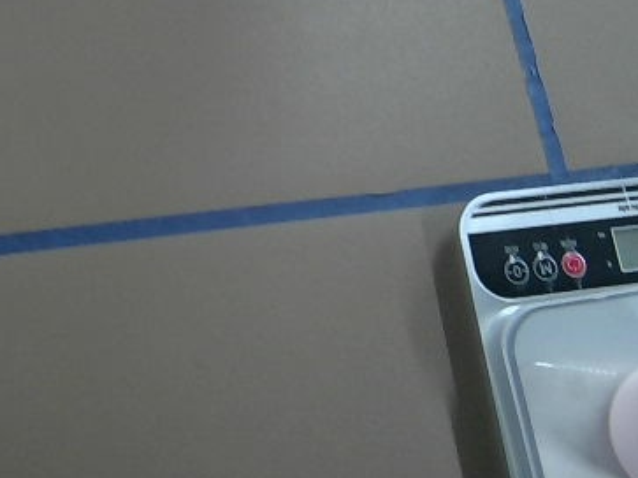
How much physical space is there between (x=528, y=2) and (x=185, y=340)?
10.32 inches

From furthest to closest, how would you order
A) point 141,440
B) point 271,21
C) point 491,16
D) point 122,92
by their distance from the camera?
1. point 491,16
2. point 271,21
3. point 122,92
4. point 141,440

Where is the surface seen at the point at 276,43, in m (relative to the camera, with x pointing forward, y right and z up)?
(0.421, -0.022, 0.102)

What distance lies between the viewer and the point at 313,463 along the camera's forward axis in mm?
382

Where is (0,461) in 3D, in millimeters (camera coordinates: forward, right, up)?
(352, -140, -98)

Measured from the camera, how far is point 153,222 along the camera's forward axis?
1.274 feet

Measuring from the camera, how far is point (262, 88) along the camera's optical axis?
414 millimetres

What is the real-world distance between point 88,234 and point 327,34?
16.3cm

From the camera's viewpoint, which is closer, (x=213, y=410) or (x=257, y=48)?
(x=213, y=410)

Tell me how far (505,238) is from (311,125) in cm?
10.9

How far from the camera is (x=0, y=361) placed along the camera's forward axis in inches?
14.18

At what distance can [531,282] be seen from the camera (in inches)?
15.86

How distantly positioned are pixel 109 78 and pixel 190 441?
18.0 cm

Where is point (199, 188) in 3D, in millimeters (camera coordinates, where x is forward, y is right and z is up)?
(396, -58, 24)

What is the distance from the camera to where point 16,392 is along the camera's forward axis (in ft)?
1.178

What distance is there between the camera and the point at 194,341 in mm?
381

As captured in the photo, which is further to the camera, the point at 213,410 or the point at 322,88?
the point at 322,88

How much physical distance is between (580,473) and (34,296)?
0.254 meters

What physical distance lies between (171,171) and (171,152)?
1.0 cm

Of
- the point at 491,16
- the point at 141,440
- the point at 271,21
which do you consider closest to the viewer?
the point at 141,440

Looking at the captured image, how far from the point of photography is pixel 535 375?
379 mm

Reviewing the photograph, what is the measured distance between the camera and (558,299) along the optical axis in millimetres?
387

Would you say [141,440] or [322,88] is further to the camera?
[322,88]
